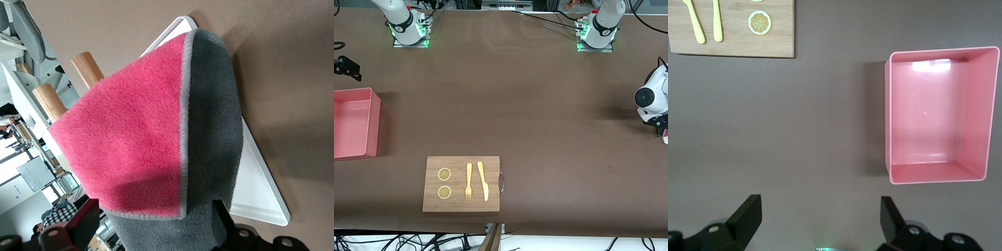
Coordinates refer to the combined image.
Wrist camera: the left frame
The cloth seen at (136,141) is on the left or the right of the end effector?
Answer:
Left.
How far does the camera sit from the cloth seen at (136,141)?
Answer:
Roughly 14.5cm.
